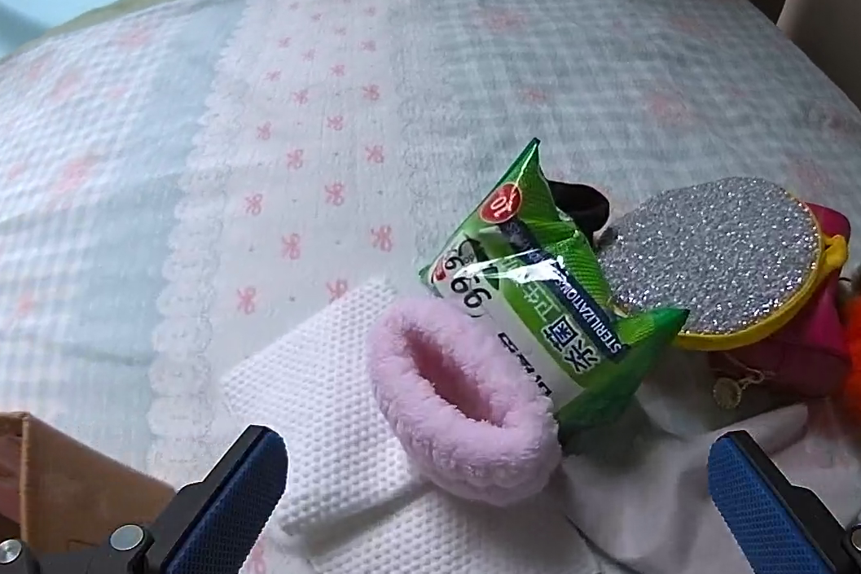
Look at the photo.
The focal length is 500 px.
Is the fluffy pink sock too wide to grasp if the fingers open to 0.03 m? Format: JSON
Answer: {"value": true}
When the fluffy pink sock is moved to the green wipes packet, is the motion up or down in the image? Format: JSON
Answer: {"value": "up"}
